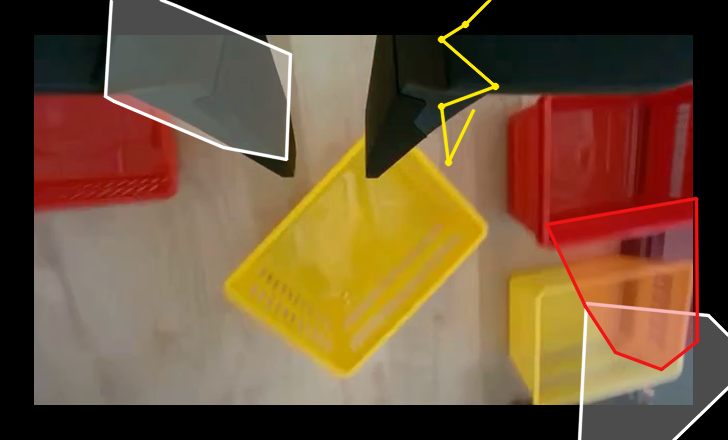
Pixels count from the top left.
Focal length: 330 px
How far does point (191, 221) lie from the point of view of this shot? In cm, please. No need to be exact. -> 25 cm
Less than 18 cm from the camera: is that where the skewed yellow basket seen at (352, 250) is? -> No
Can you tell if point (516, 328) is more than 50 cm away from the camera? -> No
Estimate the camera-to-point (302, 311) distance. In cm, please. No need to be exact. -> 25 cm
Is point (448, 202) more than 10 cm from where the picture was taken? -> Yes
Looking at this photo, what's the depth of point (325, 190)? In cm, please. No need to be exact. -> 26 cm
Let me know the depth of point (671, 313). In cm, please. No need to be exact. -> 29 cm
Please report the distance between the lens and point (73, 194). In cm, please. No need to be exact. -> 20 cm
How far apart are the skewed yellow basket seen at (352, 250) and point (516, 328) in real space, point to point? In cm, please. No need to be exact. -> 16 cm
